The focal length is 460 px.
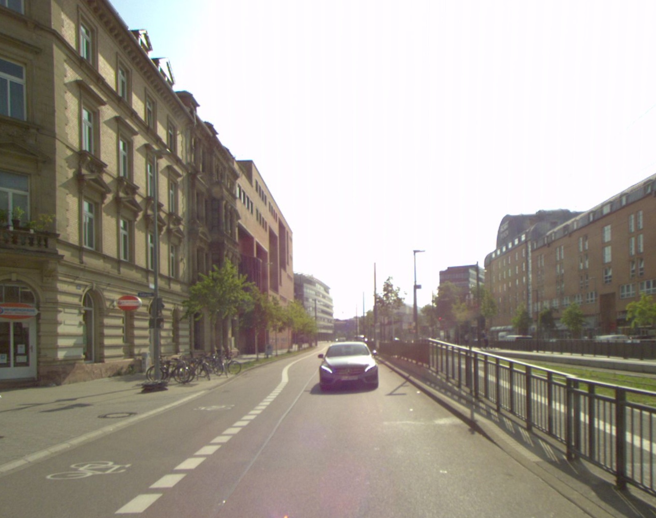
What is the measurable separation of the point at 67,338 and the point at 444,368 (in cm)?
1378

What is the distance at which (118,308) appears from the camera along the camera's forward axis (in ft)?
67.9

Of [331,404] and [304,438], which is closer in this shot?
[304,438]

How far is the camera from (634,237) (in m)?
56.1

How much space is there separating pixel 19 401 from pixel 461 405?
12.6 meters

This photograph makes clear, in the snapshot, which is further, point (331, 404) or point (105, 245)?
point (105, 245)

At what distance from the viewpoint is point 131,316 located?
893 inches

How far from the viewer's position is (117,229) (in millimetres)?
21839

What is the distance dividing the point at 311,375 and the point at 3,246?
12.2 meters

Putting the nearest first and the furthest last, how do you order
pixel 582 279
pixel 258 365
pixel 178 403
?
pixel 178 403 < pixel 258 365 < pixel 582 279

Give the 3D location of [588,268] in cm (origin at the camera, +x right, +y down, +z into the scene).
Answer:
(3742, 155, 6577)

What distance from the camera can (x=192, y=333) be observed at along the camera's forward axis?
1194 inches

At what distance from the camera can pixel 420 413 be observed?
938 cm

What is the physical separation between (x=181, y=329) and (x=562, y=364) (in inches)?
867

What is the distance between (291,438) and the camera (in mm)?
7434

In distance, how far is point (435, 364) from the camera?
13694mm

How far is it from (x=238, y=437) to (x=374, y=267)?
44099 millimetres

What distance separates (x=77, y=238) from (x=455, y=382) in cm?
1540

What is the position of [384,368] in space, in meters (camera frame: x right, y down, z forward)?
(2.99, 5.75, 23.53)

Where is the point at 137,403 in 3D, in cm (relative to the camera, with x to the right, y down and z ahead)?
(-535, 412, 1279)

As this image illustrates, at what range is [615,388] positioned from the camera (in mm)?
13376

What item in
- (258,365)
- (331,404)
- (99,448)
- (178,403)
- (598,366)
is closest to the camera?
(99,448)

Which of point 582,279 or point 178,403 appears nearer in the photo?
point 178,403
